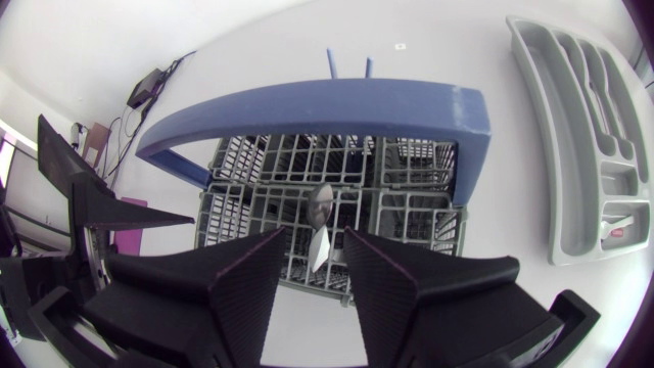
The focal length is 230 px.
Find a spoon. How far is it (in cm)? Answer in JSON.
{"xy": [321, 195], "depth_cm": 13.4}
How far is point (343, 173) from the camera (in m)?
0.159
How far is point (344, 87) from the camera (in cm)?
6.4
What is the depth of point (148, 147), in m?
0.112
